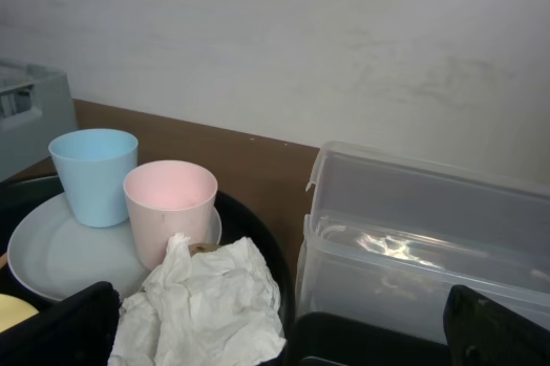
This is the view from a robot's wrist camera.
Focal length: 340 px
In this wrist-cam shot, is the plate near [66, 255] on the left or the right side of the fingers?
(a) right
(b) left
b
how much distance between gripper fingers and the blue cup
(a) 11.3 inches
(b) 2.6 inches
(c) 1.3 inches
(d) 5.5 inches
a
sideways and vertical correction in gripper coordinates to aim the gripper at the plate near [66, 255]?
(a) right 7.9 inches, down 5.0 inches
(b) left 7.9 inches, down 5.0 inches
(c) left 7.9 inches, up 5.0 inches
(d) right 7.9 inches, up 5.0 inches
b
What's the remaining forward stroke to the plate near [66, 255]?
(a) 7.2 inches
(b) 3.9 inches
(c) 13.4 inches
a
